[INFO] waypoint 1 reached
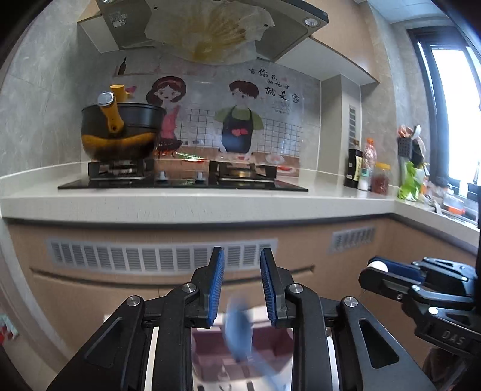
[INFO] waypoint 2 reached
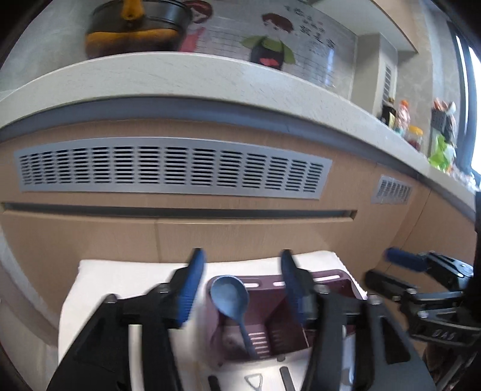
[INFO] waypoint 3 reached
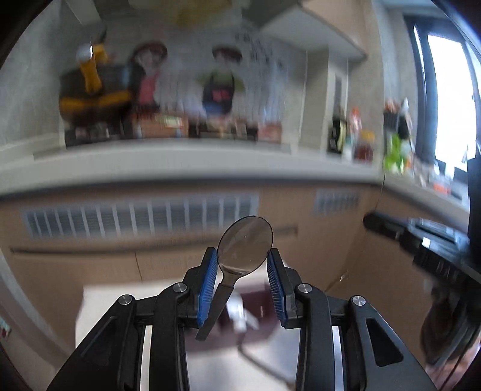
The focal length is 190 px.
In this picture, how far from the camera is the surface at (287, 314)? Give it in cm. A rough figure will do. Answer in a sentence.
In this image, the depth of the surface at (287, 314) is roughly 6 cm.
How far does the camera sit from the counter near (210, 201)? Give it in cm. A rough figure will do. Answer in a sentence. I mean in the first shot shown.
The distance between the lens and the counter near (210, 201) is 33 cm.
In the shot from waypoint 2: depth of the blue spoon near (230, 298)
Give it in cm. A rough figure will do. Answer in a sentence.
Relative to the camera, the blue spoon near (230, 298) sits at a depth of 16 cm.
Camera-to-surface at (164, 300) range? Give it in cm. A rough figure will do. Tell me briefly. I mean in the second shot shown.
The depth of the surface at (164, 300) is 7 cm.
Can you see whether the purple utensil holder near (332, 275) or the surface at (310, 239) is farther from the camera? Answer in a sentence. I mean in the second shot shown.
Between the purple utensil holder near (332, 275) and the surface at (310, 239), the more distant from the lens is the surface at (310, 239).
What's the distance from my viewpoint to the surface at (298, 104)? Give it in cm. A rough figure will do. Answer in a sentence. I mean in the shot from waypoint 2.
In camera coordinates, the surface at (298, 104) has a depth of 21 cm.
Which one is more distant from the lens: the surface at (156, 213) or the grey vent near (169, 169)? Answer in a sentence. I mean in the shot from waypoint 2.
Of the surface at (156, 213) and the grey vent near (169, 169), the one farther from the camera is the surface at (156, 213).
